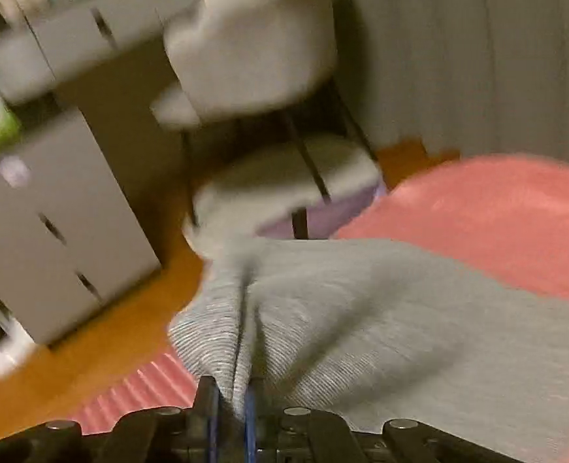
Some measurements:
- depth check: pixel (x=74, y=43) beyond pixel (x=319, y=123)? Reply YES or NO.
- NO
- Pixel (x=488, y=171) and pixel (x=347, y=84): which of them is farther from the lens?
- Pixel (x=347, y=84)
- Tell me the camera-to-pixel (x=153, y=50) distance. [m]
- 1.19 m
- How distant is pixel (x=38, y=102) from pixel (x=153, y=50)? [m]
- 0.33 m
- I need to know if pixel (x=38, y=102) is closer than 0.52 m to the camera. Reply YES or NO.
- NO
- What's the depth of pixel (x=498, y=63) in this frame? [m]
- 1.00 m
